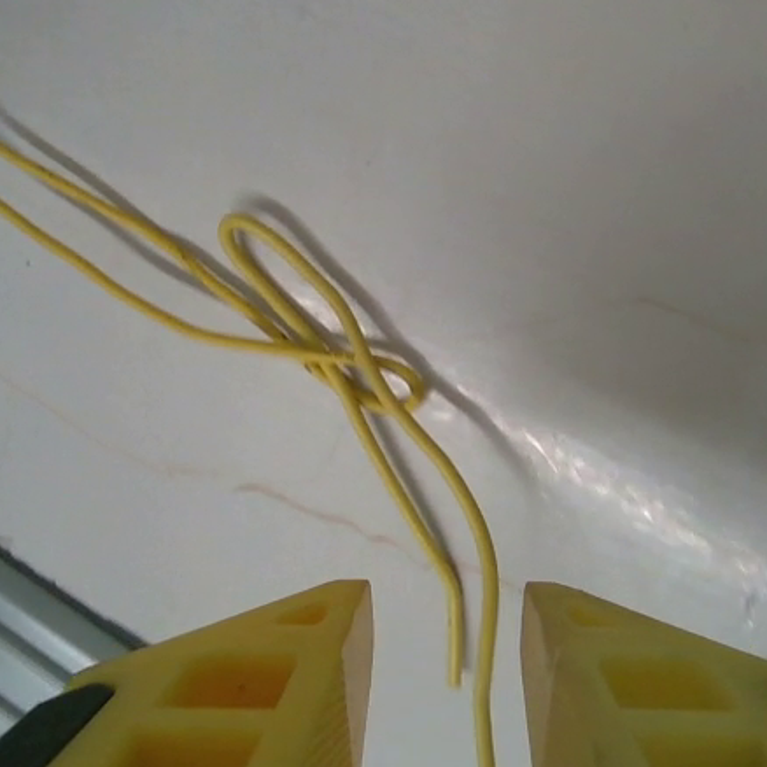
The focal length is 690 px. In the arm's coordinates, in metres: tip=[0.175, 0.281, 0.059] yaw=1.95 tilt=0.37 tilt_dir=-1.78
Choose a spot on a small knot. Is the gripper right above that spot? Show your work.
Small knot: pixel (366, 377)
Where the gripper would land: (520, 475)
Offset right in the image ≈ -0.033 m
Offset up in the image ≈ 0.018 m
Image right, in the arm's axes = (cos(yaw), sin(yaw)) = (cos(1.95), sin(1.95)) = (-0.370, 0.929)
Image up, in the arm's axes = (-sin(yaw), cos(yaw)) = (-0.929, -0.370)
Move = offset right · image right + offset up · image up = -0.033 · (-0.370, 0.929) + 0.018 · (-0.929, -0.370) = (-0.005, -0.037) m
Target = tip + move = (0.175, 0.281) + (-0.005, -0.037) = (0.170, 0.244) m
Distance to move = √((-0.005)² + (-0.037)²) = 0.037 m
Lined up (within 0.02 m)? 0.037 ≥ 0.02, so no
